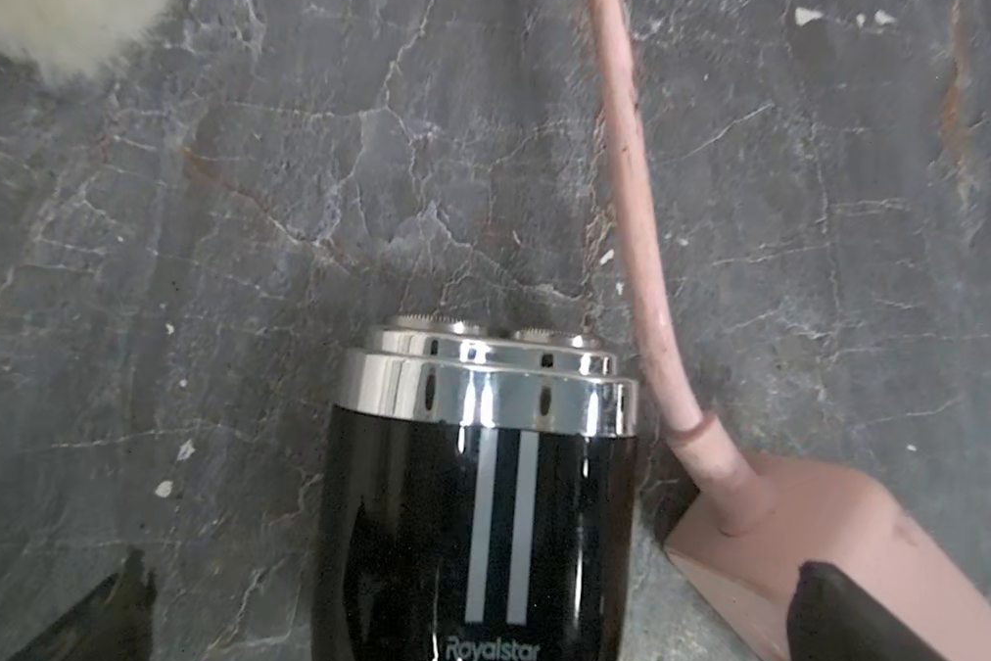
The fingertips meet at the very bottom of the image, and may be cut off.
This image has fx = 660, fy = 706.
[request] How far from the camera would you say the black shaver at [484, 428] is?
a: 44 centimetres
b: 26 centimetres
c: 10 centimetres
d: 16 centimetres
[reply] c
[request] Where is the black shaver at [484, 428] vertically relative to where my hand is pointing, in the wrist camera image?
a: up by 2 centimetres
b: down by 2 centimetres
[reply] a
